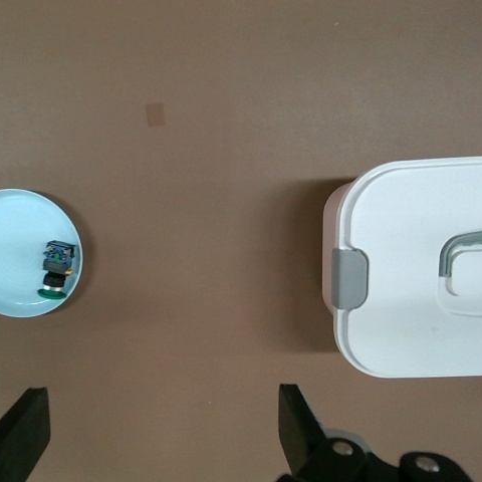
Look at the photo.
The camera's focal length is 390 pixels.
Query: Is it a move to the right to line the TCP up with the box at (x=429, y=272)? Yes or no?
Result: yes
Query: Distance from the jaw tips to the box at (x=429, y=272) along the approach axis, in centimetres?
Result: 24.2 cm
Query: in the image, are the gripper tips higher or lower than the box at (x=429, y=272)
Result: lower
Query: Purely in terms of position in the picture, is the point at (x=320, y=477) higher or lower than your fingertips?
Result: lower
